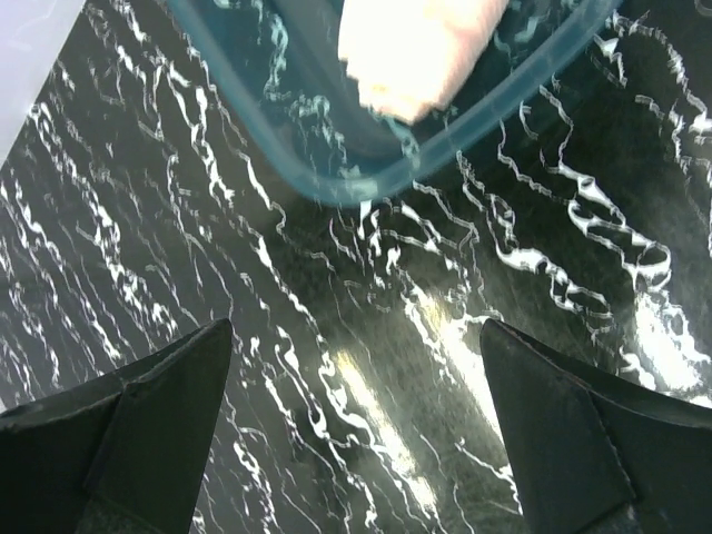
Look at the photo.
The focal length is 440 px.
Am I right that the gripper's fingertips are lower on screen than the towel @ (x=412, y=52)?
Yes
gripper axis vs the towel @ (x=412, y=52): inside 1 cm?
No
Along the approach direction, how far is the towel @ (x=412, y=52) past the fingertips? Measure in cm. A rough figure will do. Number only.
18
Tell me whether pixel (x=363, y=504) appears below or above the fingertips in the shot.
Below
